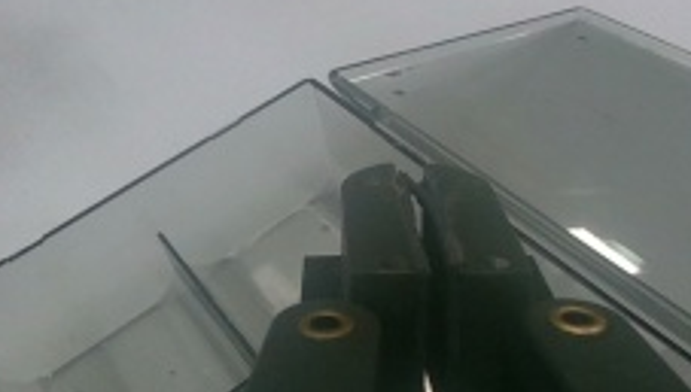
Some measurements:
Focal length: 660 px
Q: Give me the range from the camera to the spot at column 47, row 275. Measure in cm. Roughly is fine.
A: 17 centimetres, roughly.
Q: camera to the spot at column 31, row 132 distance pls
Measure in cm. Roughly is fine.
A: 28 centimetres from the camera.
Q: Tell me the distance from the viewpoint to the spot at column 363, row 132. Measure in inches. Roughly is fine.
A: 7 inches, roughly.
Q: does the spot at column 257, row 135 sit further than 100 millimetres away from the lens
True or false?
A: True.
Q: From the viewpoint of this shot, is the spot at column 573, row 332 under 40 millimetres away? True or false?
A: False.
